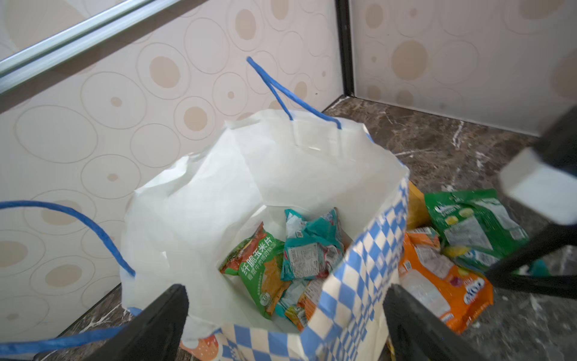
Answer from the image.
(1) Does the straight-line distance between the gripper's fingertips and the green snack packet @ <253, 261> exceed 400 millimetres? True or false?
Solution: False
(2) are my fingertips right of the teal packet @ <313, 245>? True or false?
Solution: False
